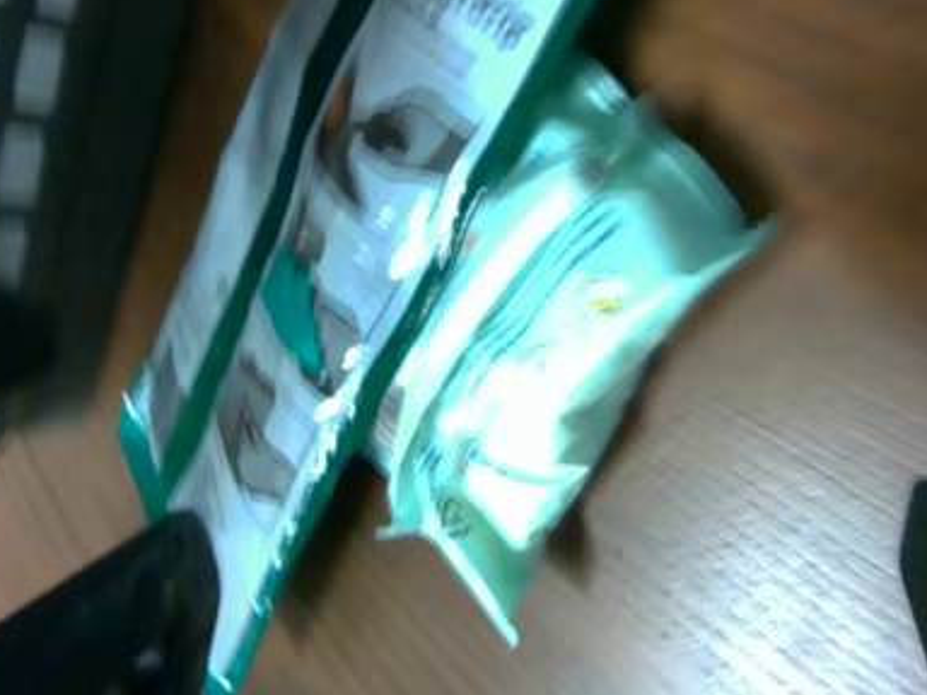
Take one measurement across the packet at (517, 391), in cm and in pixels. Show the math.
Actual size: about 11.0 cm
Edge pixels: (427, 537), (674, 140)
Apparent size = sqrt((674 - 427)^2 + (537 - 140)^2) = 468 px
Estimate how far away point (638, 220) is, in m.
0.156
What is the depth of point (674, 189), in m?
0.162
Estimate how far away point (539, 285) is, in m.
0.164
